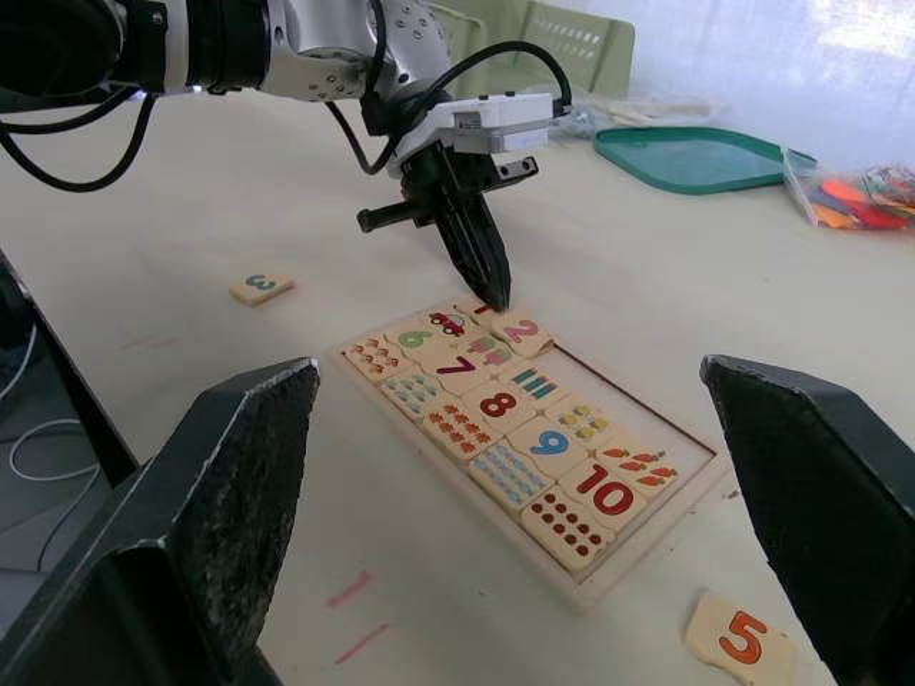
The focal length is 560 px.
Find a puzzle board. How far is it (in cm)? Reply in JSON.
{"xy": [579, 470], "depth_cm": 27.5}
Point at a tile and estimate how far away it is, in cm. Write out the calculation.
Location: (564, 528)
Endpoints: (536, 501), (594, 556)
Apparent size = √((594 - 536)² + (556 - 501)²) = 80 px
Physical size ≈ 3.4 cm
Distance from the camera = focal length · physical size / apparent size = 560 · 3.4 / 80 = 23.8 cm
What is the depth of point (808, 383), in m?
0.08
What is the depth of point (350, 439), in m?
0.28
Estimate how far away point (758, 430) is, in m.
0.09
